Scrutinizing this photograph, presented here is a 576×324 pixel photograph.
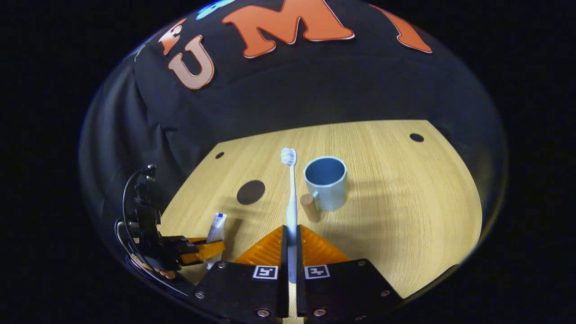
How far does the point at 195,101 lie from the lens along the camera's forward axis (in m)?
0.539

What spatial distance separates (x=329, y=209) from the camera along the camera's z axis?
27.9 centimetres

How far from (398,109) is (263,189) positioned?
56.2 centimetres

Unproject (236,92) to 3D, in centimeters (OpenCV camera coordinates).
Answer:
(-20.5, -32.8, 47.4)

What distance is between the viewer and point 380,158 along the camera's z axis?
0.344 meters

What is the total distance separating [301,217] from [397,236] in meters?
0.209

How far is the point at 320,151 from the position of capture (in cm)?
44.9

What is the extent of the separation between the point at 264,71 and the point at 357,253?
600mm

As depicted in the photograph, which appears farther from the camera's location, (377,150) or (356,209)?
(377,150)

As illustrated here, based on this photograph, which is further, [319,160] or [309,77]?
[309,77]

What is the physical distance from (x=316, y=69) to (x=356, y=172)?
365 millimetres

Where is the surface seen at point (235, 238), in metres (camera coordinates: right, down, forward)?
(-0.129, 0.199, 0.291)

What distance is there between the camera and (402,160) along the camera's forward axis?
305 mm

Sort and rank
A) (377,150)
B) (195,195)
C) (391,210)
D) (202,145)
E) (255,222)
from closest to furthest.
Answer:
(391,210), (255,222), (377,150), (195,195), (202,145)

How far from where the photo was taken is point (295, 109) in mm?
506

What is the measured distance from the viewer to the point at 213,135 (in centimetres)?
73.2

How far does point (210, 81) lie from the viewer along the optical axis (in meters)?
0.432

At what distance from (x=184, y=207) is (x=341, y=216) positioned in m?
0.562

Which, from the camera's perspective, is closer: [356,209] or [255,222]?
[356,209]

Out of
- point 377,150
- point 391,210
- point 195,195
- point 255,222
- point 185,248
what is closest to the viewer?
point 185,248

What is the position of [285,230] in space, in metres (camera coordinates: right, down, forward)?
(-0.003, 0.074, 0.132)

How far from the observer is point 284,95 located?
18.03 inches

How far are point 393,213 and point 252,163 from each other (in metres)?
0.477
